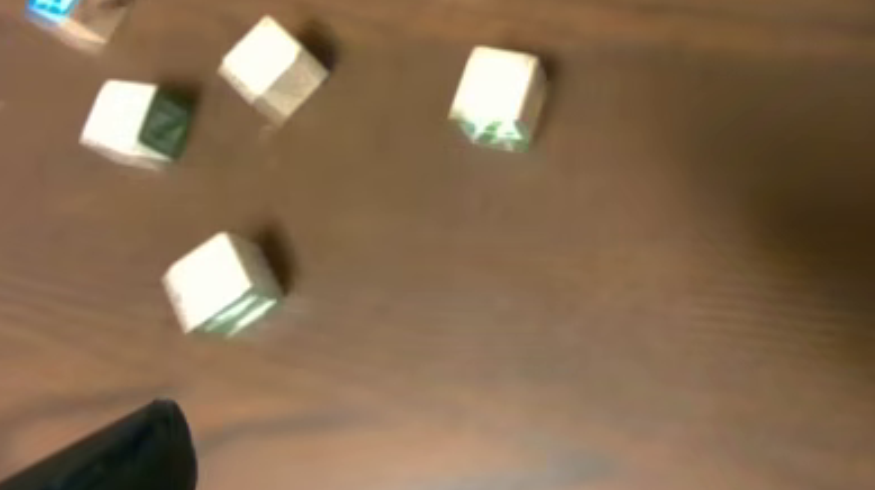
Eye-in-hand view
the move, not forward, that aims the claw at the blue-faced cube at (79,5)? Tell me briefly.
Shift 24.3 cm left and 0.4 cm up.
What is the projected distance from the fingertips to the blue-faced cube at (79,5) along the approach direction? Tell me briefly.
Roughly 31.2 cm ahead of the tips.
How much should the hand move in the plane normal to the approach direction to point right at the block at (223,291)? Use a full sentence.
It's 13.6 cm left and 9.5 cm down in the gripper's frame.
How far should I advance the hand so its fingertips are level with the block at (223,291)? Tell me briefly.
Close to 19.2 cm.
